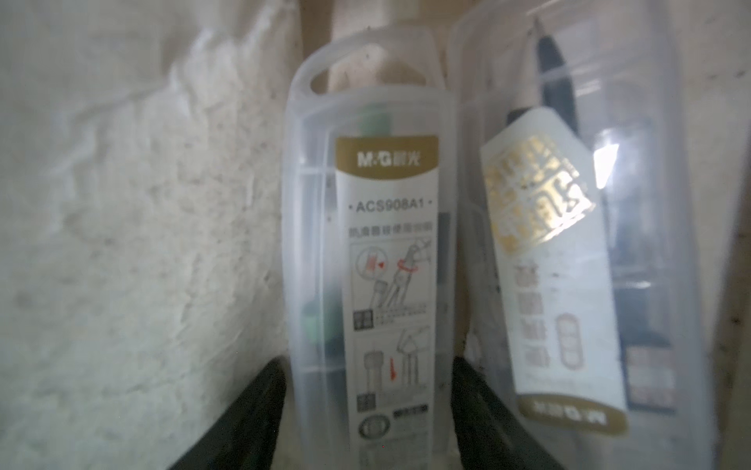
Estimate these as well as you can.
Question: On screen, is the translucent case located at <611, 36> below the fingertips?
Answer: no

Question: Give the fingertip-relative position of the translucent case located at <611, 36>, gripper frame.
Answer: 6.1 cm to the right, 9.9 cm up and 1.8 cm forward

